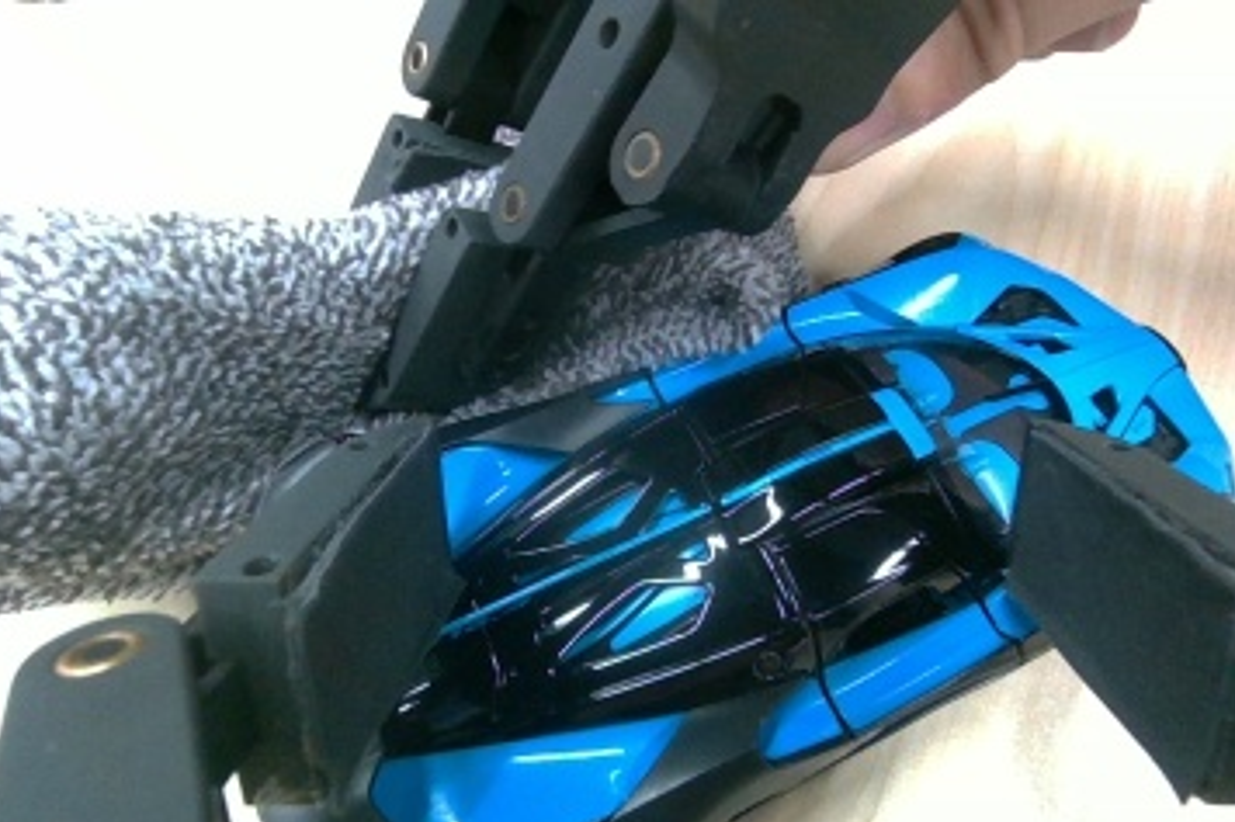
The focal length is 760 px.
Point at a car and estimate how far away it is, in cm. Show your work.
Position in the image: (730, 518)
Opposite edges: (697, 362), (849, 749)
Apparent span = sqrt((849 - 697)^2 + (749 - 362)^2) = 416 px
Actual span: about 5.9 cm
Distance from the camera = focal length * actual span / apparent span = 760 * 5.9 / 416 = 10.8 cm
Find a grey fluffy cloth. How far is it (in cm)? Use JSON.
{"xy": [150, 345], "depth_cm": 9.1}
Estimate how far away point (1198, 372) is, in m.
0.149
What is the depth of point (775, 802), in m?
0.111
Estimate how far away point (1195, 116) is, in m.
0.190
